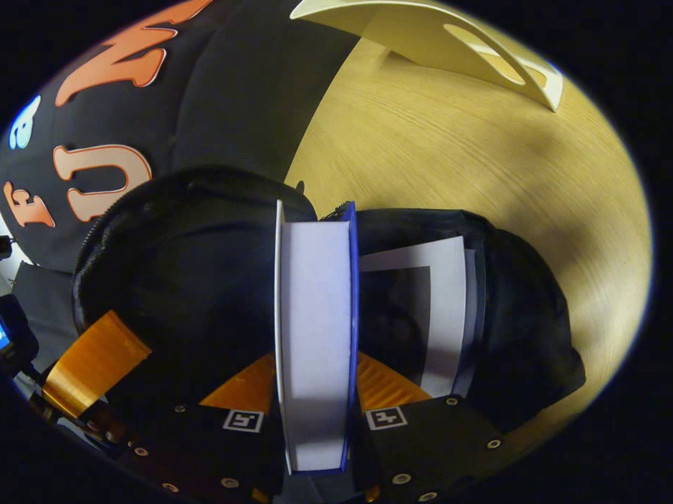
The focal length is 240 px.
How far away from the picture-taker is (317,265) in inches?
4.21

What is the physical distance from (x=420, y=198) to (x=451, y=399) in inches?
8.06

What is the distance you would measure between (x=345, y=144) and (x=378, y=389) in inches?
14.74

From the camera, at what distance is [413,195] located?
23.0 centimetres

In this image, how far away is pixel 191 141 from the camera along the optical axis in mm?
377

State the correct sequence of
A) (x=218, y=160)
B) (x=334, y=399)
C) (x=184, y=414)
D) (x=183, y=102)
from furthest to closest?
(x=218, y=160) → (x=183, y=102) → (x=334, y=399) → (x=184, y=414)

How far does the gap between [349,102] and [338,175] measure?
0.163 m

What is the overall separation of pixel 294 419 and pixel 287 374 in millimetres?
31

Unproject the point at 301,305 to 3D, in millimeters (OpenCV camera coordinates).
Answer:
(-16, 28, 101)

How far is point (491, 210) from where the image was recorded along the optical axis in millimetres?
155

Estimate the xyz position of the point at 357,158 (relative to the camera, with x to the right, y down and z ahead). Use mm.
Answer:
(34, -157, 315)

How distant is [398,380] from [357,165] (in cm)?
30.8

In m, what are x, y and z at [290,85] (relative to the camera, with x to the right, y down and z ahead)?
(-0.079, -0.401, 0.357)

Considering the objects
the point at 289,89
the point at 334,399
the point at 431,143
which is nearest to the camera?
the point at 334,399

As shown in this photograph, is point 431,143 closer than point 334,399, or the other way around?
point 334,399

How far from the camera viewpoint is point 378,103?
26.7cm

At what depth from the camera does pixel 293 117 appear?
0.435m

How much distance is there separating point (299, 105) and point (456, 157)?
40.3 cm

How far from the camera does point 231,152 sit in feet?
1.479

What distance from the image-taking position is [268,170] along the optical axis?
0.543m

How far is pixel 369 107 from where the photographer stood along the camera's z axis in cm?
28.4

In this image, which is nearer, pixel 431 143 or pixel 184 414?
pixel 184 414

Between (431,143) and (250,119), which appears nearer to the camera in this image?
(431,143)
